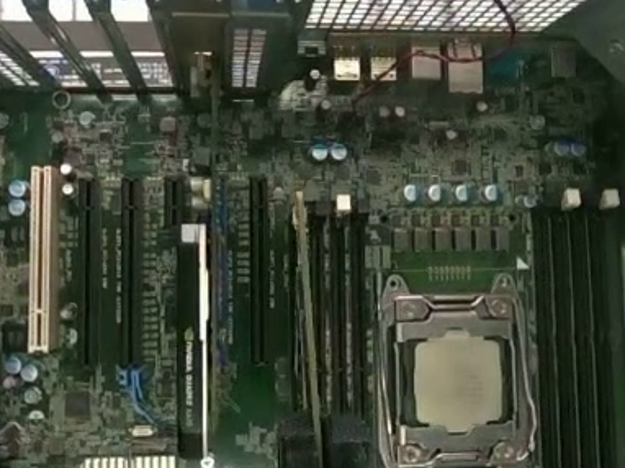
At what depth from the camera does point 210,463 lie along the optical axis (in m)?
0.311

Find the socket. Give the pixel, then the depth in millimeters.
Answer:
(455,382), 322 millimeters

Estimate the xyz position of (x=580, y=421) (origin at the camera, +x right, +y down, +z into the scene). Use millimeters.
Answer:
(133, 93, 335)

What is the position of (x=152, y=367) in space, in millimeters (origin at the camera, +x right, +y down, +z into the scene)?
(-76, 63, 308)

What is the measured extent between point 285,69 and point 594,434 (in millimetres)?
237

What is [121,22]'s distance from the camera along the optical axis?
0.722ft

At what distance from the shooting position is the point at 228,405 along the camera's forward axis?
0.315 meters

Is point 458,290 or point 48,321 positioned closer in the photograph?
point 48,321

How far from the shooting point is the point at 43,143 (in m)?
0.306

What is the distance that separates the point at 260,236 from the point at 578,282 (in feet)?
0.534

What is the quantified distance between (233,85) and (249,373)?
138 mm

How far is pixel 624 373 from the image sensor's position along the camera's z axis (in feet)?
1.114

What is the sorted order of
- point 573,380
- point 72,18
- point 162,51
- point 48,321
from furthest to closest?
point 573,380 > point 48,321 > point 162,51 > point 72,18

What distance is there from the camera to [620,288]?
0.342 meters

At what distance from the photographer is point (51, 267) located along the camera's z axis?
295 mm

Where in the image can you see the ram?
[306, 318]

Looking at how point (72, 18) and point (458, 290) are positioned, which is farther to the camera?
point (458, 290)

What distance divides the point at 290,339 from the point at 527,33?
183mm

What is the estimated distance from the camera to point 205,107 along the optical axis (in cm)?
31.7
